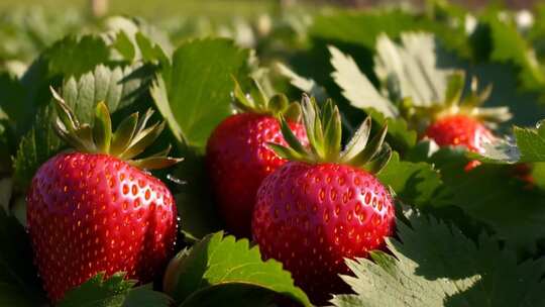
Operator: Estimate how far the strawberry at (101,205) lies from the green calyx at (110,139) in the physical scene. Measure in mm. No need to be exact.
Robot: 20 millimeters
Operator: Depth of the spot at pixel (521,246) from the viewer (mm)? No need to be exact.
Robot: 334 millimeters
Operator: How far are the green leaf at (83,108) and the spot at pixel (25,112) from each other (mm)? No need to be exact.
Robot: 32 millimeters
